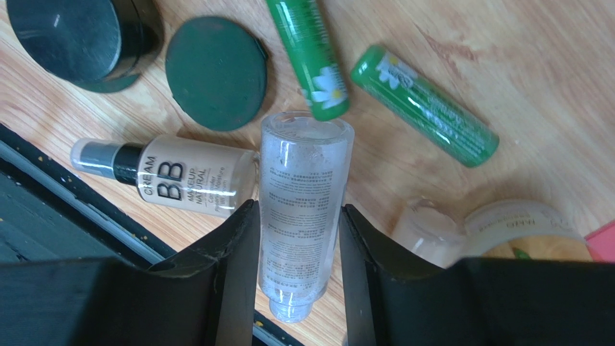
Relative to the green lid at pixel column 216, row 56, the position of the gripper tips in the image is lower.
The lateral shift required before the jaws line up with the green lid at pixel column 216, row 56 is 4 cm to the left.
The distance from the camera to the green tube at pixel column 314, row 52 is 13 cm.
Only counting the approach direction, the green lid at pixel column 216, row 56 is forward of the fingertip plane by 5 cm.
